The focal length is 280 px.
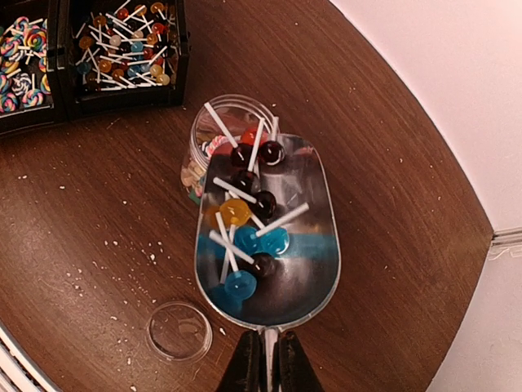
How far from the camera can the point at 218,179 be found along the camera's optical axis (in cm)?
12.6

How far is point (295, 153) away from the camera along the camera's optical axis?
5.57 inches

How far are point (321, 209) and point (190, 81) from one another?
263mm

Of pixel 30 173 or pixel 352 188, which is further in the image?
pixel 352 188

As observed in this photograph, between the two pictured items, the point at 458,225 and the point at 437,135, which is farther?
the point at 437,135

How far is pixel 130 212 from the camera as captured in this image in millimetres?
255

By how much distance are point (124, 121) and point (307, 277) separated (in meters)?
0.264

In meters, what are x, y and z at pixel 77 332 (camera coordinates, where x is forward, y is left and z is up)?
(0.207, 0.187, -0.138)

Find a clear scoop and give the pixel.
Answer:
(310, 245)

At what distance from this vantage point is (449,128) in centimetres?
47.1

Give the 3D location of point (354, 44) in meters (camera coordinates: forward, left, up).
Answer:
(0.438, -0.163, 0.274)

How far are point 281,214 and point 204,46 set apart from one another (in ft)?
0.985

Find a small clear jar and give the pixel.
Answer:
(200, 156)

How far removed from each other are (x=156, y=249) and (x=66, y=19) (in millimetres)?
236

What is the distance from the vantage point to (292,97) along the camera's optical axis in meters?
0.355

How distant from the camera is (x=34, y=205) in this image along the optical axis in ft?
0.710

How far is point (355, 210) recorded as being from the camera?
351 millimetres

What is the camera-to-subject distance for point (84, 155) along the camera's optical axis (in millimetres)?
247

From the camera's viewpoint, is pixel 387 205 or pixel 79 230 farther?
pixel 387 205
